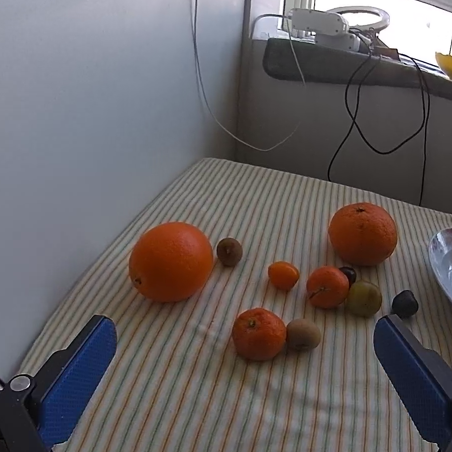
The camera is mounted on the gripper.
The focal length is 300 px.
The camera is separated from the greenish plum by 0.242 meters.
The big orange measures 0.074 meters across.
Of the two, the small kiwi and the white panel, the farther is the small kiwi.
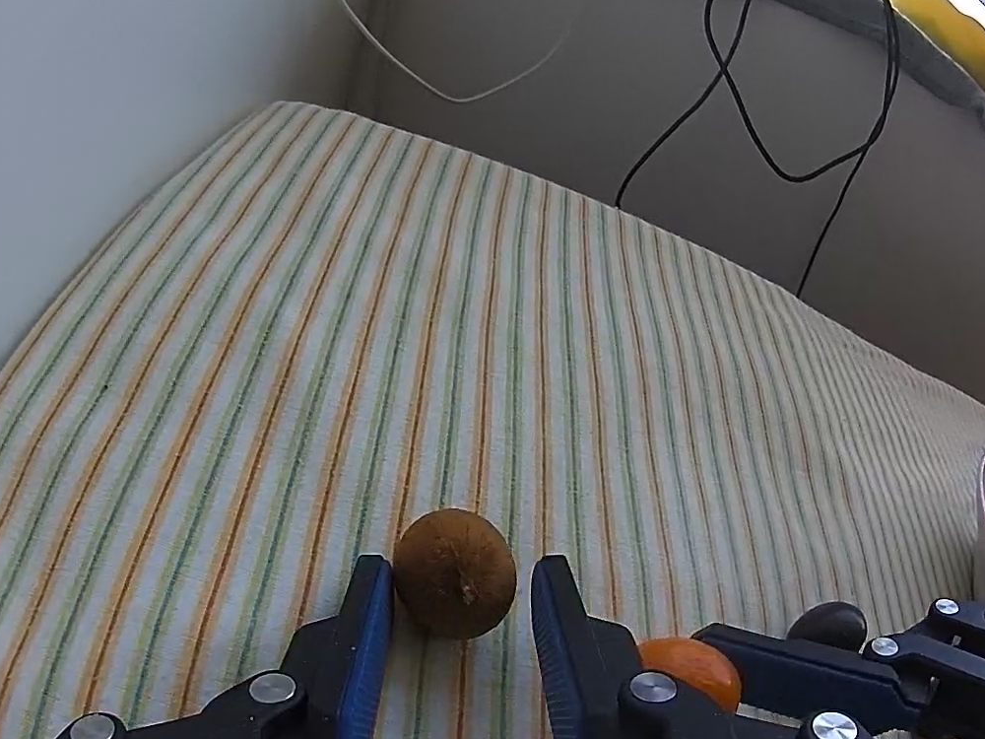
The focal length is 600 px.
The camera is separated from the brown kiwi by 0.112 meters.
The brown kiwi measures 0.024 meters across.
